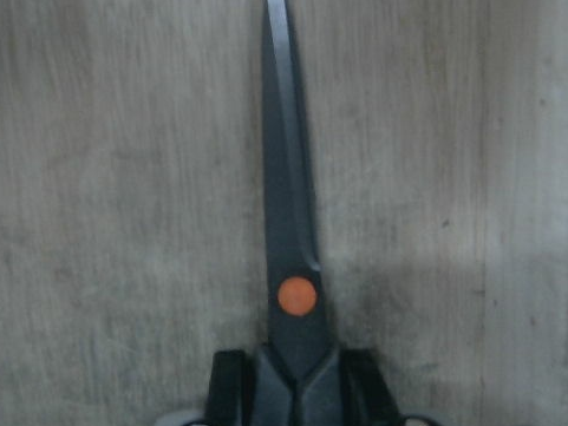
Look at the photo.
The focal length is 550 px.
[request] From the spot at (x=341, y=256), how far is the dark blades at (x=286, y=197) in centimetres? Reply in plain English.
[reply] About 2.5 cm.
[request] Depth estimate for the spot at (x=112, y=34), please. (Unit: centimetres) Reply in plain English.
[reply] Approximately 13.1 cm.
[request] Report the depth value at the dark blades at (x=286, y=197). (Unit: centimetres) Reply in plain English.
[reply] It's roughly 14.0 cm from the lens.
